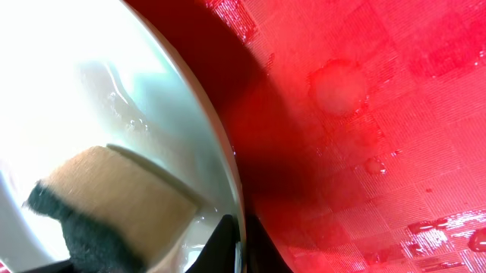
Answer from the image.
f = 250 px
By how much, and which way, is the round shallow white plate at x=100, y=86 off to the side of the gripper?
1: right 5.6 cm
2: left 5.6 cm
2
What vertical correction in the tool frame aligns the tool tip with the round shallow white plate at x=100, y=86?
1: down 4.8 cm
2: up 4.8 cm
2
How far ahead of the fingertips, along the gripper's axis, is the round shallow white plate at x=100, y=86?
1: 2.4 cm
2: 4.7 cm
1
